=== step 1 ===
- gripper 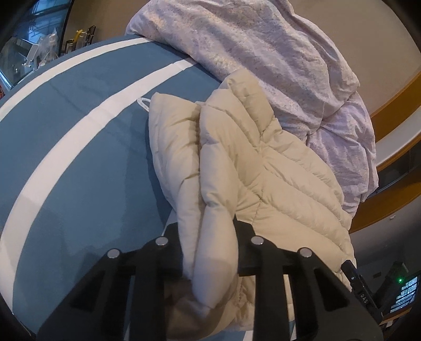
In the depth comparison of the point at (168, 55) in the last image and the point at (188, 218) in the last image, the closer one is the point at (188, 218) in the last image.
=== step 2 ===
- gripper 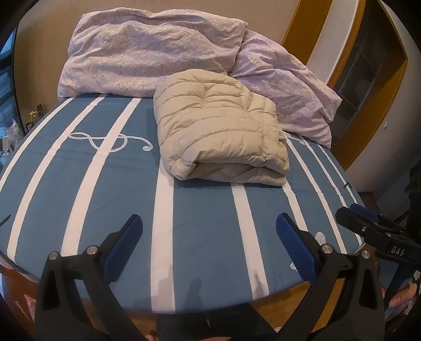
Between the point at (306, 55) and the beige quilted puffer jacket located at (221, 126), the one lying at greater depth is the point at (306, 55).
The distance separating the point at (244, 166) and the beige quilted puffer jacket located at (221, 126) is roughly 0.085 metres.
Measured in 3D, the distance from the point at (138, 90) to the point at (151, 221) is 0.413 metres.
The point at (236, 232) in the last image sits 0.238 metres from the camera.
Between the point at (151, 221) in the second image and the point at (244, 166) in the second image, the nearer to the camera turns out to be the point at (151, 221) in the second image.
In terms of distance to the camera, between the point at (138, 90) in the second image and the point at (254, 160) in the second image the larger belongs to the point at (138, 90) in the second image.
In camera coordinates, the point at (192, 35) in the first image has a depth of 0.273 metres.
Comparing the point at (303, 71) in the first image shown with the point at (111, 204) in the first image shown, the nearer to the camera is the point at (111, 204) in the first image shown.
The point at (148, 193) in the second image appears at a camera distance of 0.241 metres.
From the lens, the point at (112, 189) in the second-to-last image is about 0.124 metres away.
